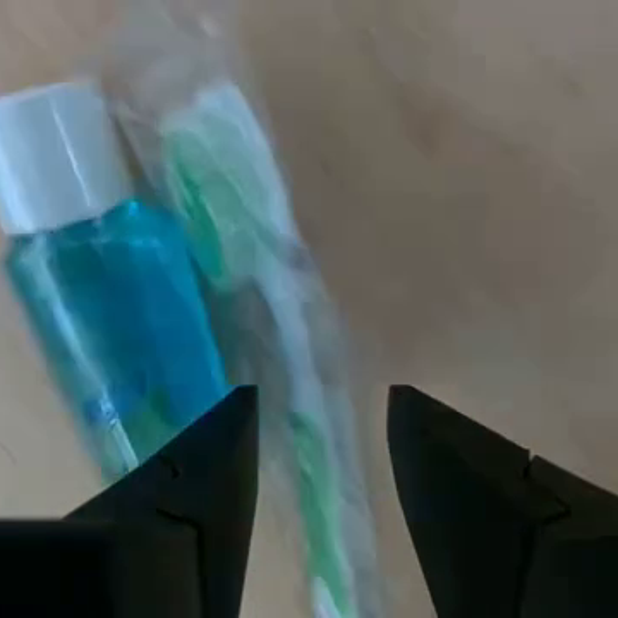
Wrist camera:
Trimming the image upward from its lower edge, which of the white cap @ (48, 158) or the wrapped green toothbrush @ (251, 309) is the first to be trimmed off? the wrapped green toothbrush
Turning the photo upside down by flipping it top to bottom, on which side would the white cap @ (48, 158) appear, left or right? left
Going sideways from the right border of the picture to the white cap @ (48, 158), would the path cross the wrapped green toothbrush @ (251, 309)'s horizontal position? yes
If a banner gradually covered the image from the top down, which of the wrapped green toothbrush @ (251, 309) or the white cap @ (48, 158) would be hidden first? the white cap
